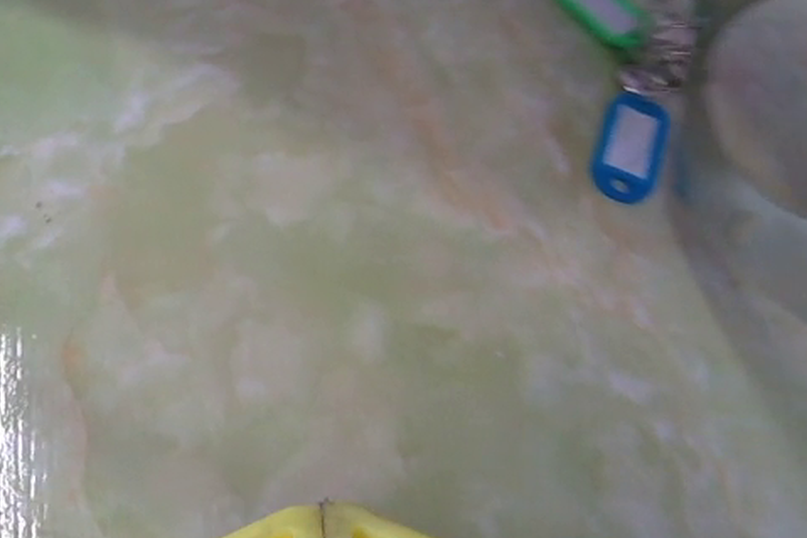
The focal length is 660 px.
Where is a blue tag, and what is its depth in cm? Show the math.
Location: (627, 162)
Endpoints: (599, 140), (663, 158)
Apparent size = √((663 - 599)² + (158 - 140)²) = 66 px
Actual size ≈ 2.3 cm
Distance = focal length · actual size / apparent size = 660 · 2.3 / 66 = 23.0 cm
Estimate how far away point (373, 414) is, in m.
0.181
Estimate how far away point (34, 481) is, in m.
0.165
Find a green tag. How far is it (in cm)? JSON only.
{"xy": [615, 19], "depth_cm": 26.0}
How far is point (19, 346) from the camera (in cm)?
18.0
